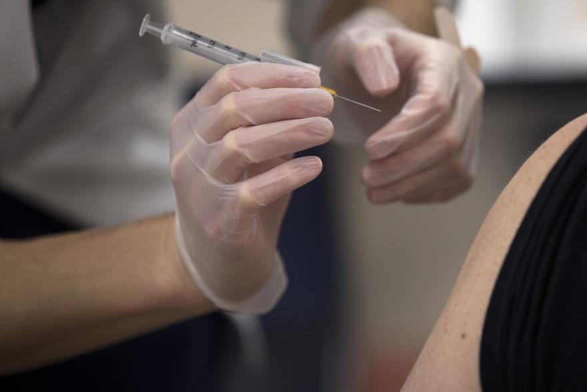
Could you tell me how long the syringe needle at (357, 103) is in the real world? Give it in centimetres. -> roughly 2.6 cm
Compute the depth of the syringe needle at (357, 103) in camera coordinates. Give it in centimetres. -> roughly 48.0 cm
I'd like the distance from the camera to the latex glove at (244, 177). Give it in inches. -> roughly 18.3 in
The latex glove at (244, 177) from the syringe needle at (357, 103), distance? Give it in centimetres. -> roughly 7.2 cm
